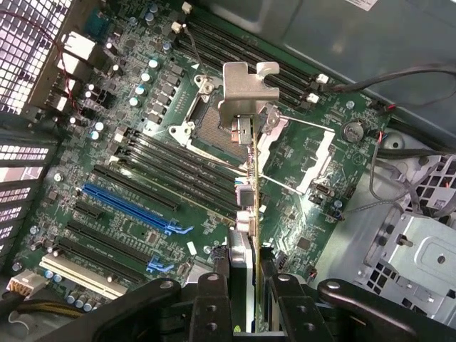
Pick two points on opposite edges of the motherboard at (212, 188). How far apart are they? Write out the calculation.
Actual size: about 29.3 cm
Endpoints: (60, 120), (327, 241)
Size in pixels = sqrt((327 - 60)^2 + (241 - 120)^2) = 293 px
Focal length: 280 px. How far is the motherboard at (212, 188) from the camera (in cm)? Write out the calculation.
Depth = focal length * actual size / size in pixels = 280 * 29.3 / 293 = 28.0 cm
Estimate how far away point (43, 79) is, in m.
0.243
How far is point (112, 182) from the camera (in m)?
0.276
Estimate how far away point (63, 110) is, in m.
0.260
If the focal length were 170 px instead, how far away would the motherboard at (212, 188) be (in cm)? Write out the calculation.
Depth = focal length * actual size / size in pixels = 170 * 29.3 / 293 = 17.0 cm
